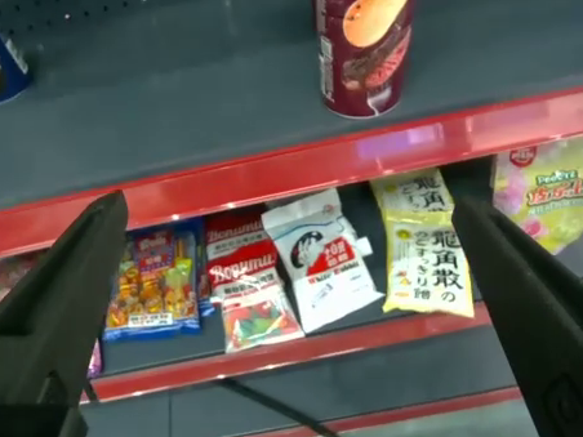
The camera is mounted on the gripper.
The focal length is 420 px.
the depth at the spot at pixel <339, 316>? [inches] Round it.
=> 27
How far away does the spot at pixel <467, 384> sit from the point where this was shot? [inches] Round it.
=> 39
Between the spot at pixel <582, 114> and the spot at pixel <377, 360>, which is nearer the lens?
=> spot at pixel <582, 114>
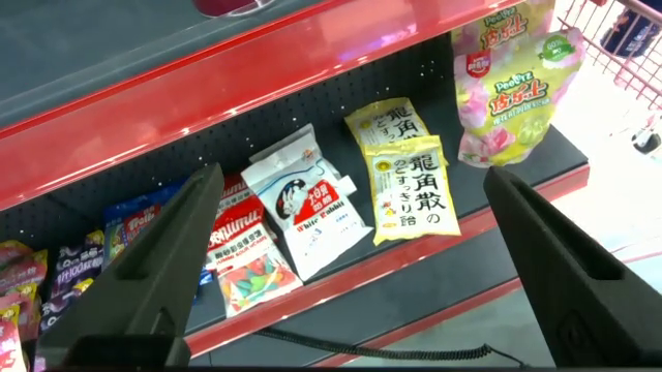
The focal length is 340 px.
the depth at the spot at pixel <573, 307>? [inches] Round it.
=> 3
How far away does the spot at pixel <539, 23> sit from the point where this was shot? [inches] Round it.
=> 22
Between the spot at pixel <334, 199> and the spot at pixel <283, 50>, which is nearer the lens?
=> spot at pixel <283, 50>
